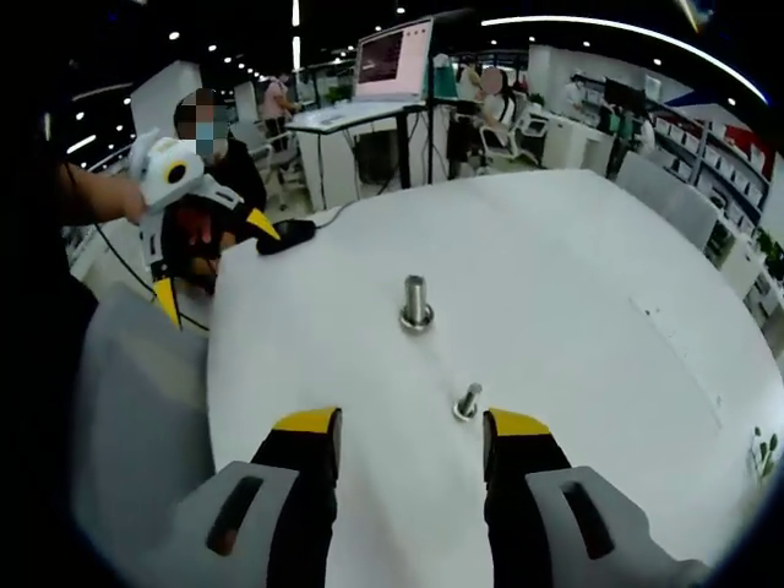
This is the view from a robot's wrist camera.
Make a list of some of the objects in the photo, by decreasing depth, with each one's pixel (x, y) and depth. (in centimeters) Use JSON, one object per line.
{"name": "white office chair", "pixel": [286, 167], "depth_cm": 208.6}
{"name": "white office desk", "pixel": [570, 143], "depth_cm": 208.1}
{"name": "white office desk", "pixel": [327, 137], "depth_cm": 157.5}
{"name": "black computer mouse", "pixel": [292, 233], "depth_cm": 40.4}
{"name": "silver metal bolt", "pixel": [417, 315], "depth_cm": 26.6}
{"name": "silver metal bolt", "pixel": [466, 408], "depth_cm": 20.0}

